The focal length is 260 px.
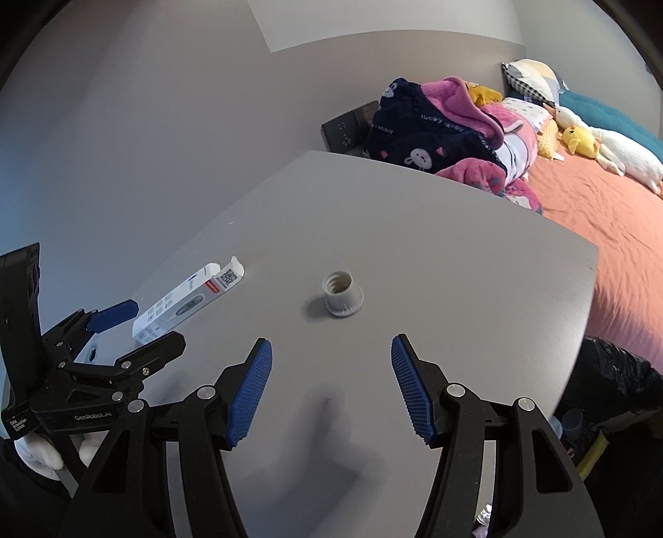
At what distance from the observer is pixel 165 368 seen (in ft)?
0.745

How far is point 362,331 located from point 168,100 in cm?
40.9

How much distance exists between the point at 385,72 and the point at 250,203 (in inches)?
18.40

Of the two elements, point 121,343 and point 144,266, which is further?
point 144,266

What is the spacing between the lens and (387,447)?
13.4 centimetres

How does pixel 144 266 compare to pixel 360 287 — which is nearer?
pixel 360 287

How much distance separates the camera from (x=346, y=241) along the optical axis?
26.1cm

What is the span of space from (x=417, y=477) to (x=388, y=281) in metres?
0.157

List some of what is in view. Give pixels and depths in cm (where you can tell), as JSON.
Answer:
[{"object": "bed", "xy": [601, 215]}, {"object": "small grey cap", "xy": [343, 294], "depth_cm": 18.9}, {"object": "open white carton", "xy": [189, 302], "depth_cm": 25.4}]

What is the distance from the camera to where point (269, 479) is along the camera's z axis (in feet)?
0.446

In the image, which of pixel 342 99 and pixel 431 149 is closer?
pixel 431 149

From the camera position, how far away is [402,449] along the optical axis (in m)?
0.130

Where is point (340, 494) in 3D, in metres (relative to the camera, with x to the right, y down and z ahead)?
(0.005, 0.139, 0.120)

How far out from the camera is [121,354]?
0.266 m

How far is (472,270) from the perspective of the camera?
194 mm

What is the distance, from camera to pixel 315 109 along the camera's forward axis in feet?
1.366

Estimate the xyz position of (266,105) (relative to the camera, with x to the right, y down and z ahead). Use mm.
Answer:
(-114, -299, 355)

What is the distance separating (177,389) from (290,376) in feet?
0.428
